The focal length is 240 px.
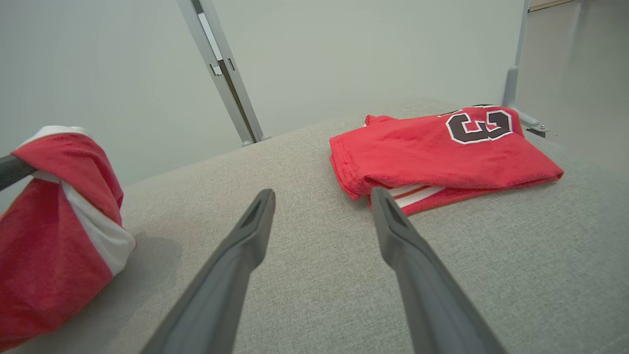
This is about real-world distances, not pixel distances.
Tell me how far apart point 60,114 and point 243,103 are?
556 mm

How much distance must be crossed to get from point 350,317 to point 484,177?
7.19 inches

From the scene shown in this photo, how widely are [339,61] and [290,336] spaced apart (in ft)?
2.594

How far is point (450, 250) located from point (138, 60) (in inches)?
34.83

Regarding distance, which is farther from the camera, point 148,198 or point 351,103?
point 351,103

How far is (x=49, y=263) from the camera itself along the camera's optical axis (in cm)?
17.8

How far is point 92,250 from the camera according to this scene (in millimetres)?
197

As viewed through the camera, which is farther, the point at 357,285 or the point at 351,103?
the point at 351,103

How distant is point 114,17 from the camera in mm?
624

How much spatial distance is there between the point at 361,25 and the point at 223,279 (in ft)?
2.822

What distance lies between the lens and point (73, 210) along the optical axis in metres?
0.186

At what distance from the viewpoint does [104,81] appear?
2.269ft

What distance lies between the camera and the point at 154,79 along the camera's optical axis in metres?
0.718

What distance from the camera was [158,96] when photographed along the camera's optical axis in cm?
74.2

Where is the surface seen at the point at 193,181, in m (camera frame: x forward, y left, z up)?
(0.404, 0.201, -0.008)

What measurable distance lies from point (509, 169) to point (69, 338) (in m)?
0.459

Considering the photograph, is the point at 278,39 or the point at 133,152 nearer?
the point at 278,39

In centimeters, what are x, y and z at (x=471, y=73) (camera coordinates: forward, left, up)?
(88.5, -59.0, 38.5)

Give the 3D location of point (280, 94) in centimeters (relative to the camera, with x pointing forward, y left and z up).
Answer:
(81.0, 10.9, 27.5)

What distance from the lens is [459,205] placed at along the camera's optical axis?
0.238m

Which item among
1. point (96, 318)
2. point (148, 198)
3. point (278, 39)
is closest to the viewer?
point (96, 318)

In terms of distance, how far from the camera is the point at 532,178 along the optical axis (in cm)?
23.1

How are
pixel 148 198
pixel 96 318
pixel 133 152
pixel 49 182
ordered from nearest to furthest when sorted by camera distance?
pixel 49 182 < pixel 96 318 < pixel 148 198 < pixel 133 152
